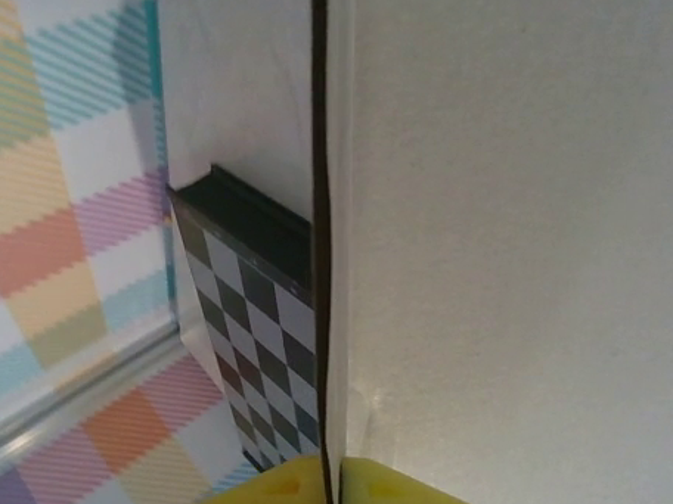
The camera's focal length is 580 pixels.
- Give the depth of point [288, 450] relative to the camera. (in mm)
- ~505 mm
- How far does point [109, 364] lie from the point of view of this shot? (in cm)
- ~77.6 cm
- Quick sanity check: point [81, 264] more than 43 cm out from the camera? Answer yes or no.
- yes
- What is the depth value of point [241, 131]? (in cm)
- ~38.2 cm
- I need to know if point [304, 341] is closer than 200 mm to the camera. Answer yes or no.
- no
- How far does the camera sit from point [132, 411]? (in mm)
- ~772 mm
